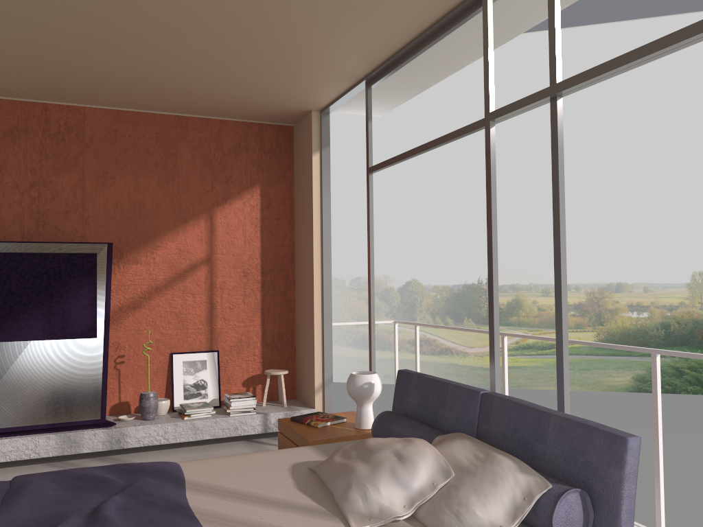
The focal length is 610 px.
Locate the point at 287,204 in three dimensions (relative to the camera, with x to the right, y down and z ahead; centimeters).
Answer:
(-67, -62, 639)

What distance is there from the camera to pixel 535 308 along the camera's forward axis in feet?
70.4

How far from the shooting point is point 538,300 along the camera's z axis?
21.4 meters

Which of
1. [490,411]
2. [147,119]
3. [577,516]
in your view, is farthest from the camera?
[147,119]

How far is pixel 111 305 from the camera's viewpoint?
18.6 ft

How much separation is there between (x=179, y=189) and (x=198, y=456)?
2526mm

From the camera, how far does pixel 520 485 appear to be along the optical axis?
2.18 metres

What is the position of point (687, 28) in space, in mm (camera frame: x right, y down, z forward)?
(1269, -888, 2298)

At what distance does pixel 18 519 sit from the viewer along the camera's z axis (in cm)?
229

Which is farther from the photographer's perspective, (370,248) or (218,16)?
(370,248)

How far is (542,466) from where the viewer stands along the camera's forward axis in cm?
237

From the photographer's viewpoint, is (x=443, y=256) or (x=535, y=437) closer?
(x=535, y=437)

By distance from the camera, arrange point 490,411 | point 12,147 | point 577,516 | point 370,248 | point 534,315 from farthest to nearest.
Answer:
point 534,315 → point 12,147 → point 370,248 → point 490,411 → point 577,516

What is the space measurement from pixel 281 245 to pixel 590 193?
57.0 ft

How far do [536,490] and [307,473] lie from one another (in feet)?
3.80

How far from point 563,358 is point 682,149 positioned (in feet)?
67.1

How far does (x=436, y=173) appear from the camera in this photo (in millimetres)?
22588

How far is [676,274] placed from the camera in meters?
20.2

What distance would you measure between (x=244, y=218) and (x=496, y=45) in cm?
302

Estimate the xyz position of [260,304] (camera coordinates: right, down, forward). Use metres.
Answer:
(-0.93, 0.42, 6.24)

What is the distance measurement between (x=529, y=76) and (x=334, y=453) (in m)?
21.4

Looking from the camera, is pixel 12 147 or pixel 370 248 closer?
pixel 370 248

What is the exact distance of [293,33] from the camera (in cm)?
410
